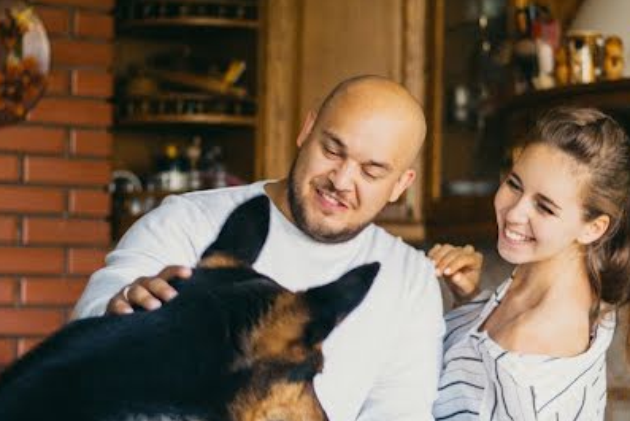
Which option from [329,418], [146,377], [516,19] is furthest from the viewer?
[516,19]

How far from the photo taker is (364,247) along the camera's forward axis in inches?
90.2

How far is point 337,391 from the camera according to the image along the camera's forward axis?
7.02 ft

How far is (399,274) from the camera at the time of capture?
90.8 inches

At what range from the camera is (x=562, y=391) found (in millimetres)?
2251

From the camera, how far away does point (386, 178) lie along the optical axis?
7.36 ft

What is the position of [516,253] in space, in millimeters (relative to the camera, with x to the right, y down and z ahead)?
(311, 66, 2437)

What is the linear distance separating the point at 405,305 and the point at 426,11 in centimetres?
228

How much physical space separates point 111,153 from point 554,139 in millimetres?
2427

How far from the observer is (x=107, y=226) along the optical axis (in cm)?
436

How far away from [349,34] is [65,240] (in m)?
0.98

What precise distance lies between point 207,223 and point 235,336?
16.8 inches

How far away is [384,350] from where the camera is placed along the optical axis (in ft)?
7.31

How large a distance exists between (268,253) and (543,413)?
0.46 m

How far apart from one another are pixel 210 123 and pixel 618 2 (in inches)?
48.7

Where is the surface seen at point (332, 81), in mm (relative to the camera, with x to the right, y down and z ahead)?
(50, -363, 4483)

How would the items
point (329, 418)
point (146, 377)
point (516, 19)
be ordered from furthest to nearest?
point (516, 19) → point (329, 418) → point (146, 377)

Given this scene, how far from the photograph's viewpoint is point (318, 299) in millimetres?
2060

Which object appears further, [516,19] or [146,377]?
[516,19]

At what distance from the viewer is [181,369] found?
170 cm

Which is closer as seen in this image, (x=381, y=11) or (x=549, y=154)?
(x=549, y=154)

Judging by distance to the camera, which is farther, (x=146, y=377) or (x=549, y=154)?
(x=549, y=154)

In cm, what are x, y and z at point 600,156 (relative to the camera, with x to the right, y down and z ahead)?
(44, -8, 245)
